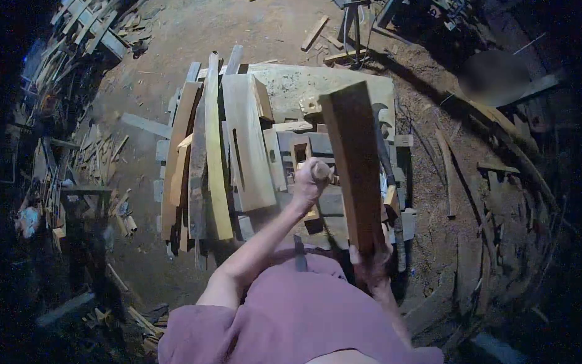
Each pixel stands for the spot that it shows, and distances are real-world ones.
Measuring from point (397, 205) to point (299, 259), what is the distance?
40.7 cm

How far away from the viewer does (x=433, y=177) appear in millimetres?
1290

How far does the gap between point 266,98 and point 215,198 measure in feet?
1.280

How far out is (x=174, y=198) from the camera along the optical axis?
1.665 ft

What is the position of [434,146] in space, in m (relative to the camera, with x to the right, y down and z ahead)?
(1.247, -0.310, 1.294)

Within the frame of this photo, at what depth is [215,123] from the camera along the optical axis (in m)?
0.537

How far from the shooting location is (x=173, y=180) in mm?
505

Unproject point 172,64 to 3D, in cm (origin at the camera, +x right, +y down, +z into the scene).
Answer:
(-114.6, -113.6, 131.7)

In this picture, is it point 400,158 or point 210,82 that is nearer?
point 210,82

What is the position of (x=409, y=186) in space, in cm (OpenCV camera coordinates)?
(95.3, 3.8, 132.7)

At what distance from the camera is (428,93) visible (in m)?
1.353

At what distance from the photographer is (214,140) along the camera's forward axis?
1.771ft

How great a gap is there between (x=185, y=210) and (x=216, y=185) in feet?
0.473

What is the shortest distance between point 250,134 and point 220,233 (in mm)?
307

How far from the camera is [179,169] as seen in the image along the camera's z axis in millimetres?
506

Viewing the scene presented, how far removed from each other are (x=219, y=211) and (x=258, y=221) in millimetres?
137

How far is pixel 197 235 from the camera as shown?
0.552 m

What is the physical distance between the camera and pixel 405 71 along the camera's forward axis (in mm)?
1351

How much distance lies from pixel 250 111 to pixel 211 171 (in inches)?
8.59

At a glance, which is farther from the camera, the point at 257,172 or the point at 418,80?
the point at 418,80
